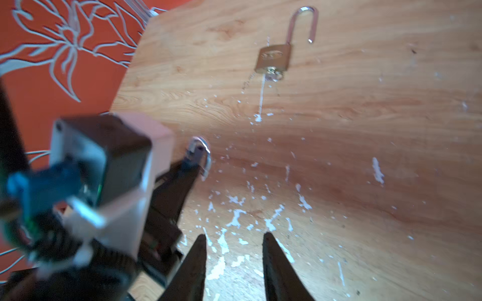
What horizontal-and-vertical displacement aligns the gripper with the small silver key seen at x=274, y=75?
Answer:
right: 7.4 cm, then up: 5.5 cm
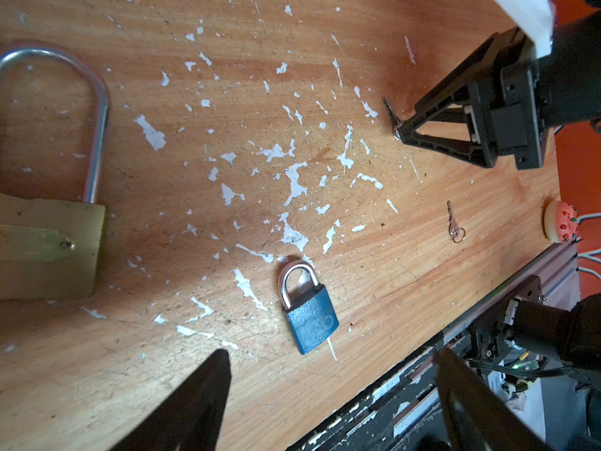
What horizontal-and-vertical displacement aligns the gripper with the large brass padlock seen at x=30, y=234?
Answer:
left: 13.7 cm, then up: 2.9 cm
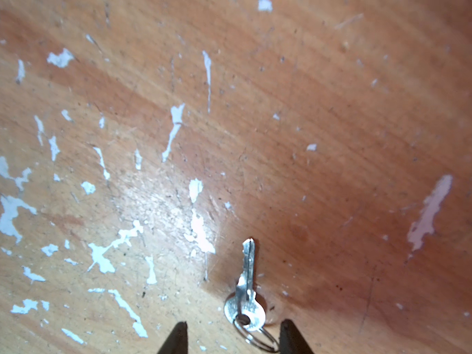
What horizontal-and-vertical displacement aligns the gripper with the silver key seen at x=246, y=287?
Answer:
right: 0.7 cm, then up: 0.5 cm
